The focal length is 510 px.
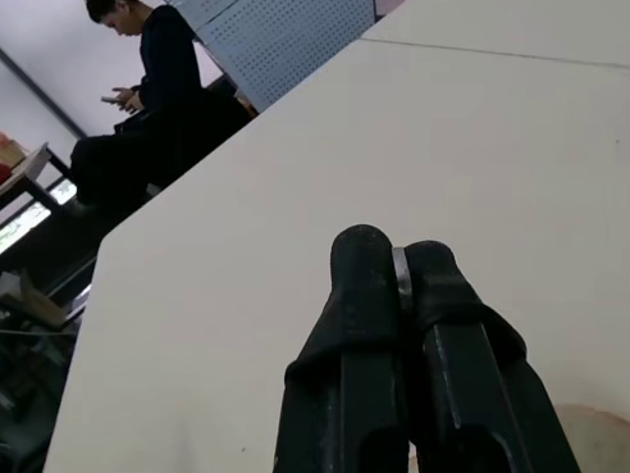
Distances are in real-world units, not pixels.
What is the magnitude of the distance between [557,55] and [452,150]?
9.5 cm

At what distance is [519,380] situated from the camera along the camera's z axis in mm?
65

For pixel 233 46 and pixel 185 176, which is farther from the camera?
pixel 233 46

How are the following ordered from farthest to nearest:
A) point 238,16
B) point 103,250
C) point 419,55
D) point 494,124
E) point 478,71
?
1. point 238,16
2. point 103,250
3. point 419,55
4. point 478,71
5. point 494,124

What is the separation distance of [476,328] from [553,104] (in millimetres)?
248

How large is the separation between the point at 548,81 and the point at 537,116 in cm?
3.6

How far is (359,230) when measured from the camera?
0.10 meters

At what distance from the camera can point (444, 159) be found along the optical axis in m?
0.30

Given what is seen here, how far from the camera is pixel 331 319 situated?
0.07m

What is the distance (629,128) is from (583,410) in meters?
0.14

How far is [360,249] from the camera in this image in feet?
0.30

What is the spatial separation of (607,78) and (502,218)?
10.9 cm

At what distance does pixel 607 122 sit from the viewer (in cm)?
23.4

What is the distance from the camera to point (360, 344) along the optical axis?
6.4 cm

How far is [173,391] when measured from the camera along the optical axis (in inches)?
11.43

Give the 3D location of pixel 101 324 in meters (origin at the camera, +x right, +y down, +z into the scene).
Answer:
(-0.178, 0.074, 0.430)

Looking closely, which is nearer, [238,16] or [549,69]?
[549,69]

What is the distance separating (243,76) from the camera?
57.29 inches

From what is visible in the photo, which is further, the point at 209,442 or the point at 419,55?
the point at 419,55

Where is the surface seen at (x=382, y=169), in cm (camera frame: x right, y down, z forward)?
(4.6, -4.5, 33.6)

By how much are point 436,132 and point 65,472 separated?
0.30 metres

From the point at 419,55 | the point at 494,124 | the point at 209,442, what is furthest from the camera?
the point at 419,55

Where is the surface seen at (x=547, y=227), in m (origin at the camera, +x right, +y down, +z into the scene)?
(0.099, -0.004, 0.208)
